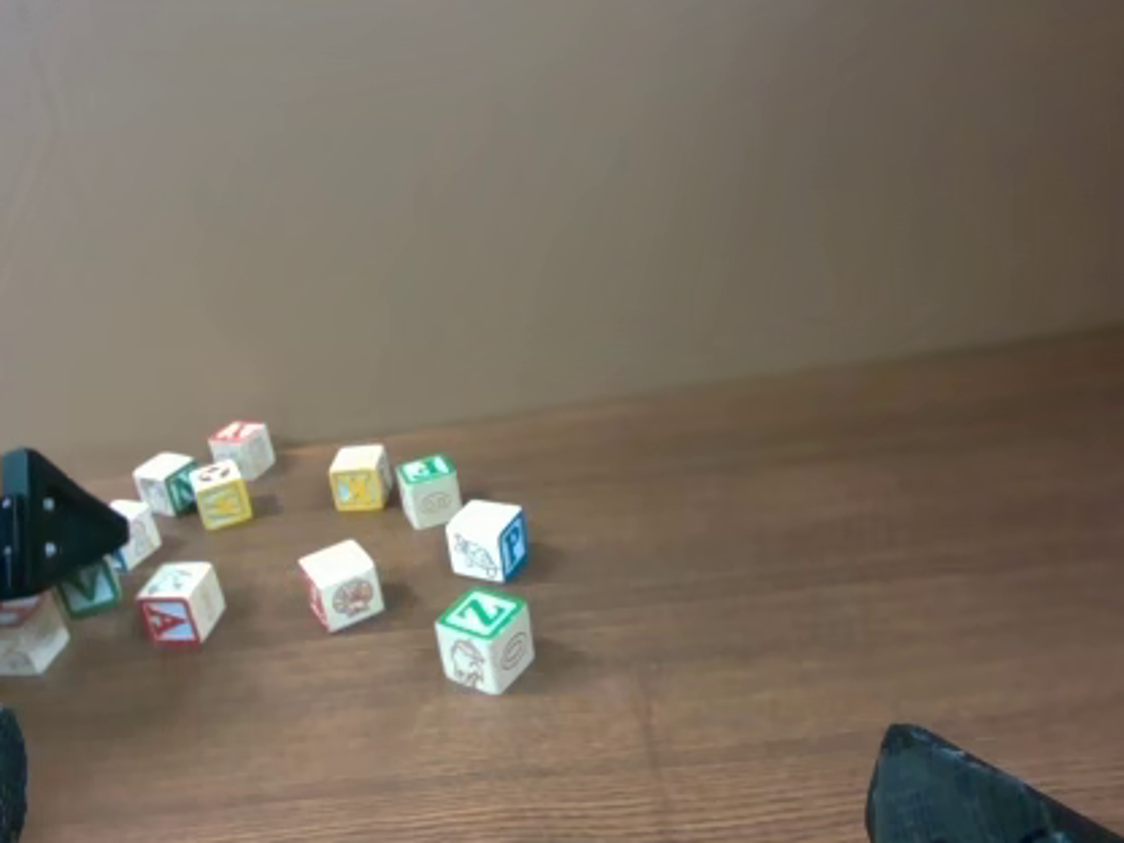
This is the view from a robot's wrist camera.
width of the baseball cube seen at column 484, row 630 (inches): 1.6
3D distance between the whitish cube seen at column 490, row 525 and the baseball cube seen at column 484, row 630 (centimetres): 8.3
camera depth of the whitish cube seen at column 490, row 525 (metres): 0.442
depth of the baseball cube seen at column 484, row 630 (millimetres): 368
